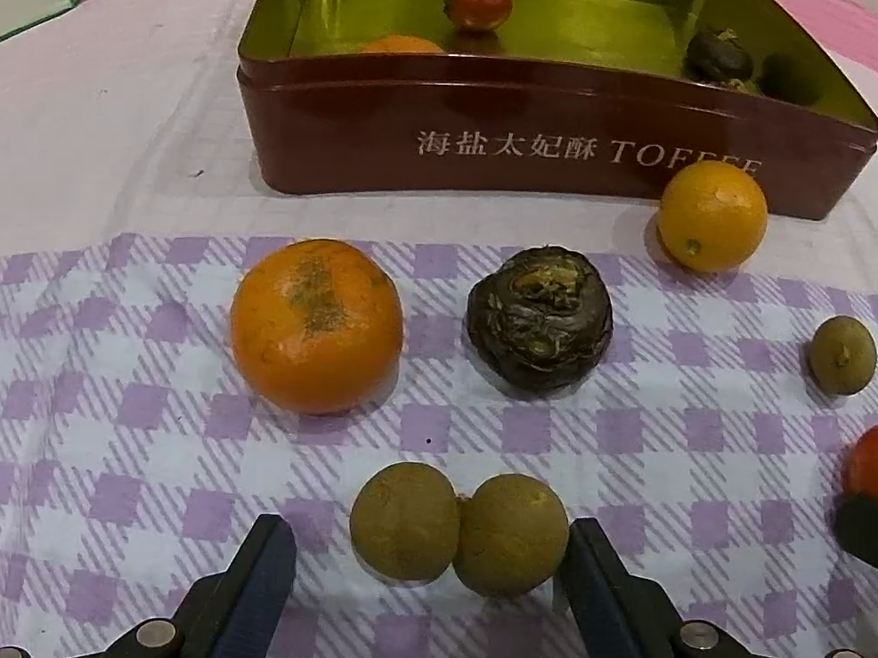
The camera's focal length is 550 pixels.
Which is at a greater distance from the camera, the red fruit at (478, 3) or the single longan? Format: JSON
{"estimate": "red fruit"}
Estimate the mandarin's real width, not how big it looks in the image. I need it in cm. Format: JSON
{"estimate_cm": 4.0}
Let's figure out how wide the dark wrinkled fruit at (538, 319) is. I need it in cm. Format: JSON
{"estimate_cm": 3.7}
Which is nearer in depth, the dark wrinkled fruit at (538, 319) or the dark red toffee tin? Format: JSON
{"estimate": "dark wrinkled fruit"}
